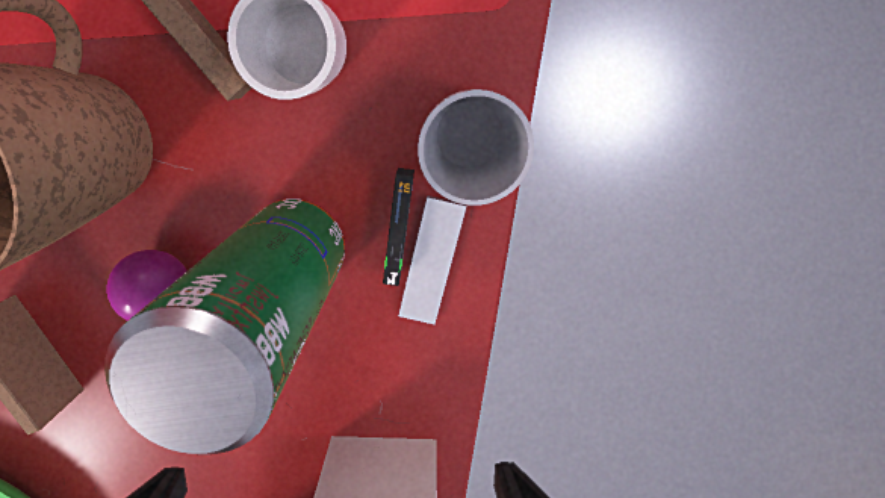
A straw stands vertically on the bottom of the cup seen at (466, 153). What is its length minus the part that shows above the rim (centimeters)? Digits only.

5

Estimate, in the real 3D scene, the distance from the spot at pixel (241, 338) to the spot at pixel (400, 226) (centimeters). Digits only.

12

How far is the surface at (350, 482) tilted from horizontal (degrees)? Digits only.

90

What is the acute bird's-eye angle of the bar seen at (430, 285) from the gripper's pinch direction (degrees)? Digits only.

78

